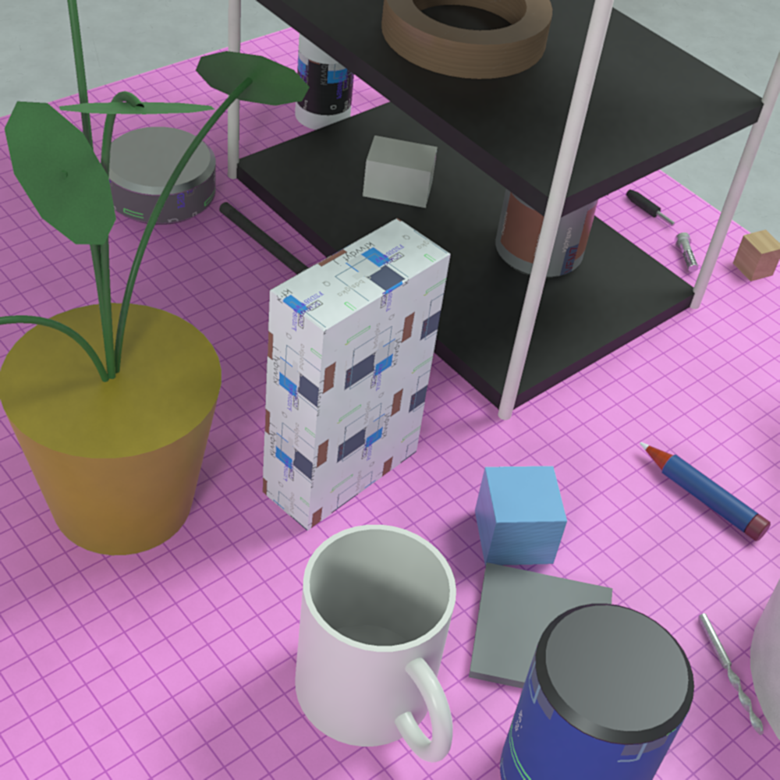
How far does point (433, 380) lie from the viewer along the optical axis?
840 millimetres

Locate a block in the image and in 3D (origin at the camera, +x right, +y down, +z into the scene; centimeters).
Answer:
(399, 171), at (0.7, -16.5, 93.1)

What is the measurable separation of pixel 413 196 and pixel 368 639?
1.269 feet

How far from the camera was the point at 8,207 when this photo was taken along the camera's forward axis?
0.92 meters

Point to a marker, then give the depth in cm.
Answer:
[710,493], 77.6 cm

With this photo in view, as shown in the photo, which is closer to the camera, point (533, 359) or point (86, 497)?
point (86, 497)

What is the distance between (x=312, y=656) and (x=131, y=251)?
0.40 metres

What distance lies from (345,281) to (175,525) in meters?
0.18

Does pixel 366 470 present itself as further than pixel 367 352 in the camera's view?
Yes

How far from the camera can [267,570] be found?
2.356ft

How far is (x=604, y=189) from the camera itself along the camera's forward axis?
726mm

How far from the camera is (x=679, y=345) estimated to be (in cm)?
89.0

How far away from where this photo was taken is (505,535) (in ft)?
2.35

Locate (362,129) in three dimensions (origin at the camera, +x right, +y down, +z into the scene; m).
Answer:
(-0.023, -0.214, 1.016)

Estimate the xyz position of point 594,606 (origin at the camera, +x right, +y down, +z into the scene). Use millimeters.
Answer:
(98, 103, 589)

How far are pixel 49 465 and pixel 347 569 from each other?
165mm

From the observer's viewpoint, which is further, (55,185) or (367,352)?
(367,352)

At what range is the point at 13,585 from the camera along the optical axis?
2.277 feet

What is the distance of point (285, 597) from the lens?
0.71 metres
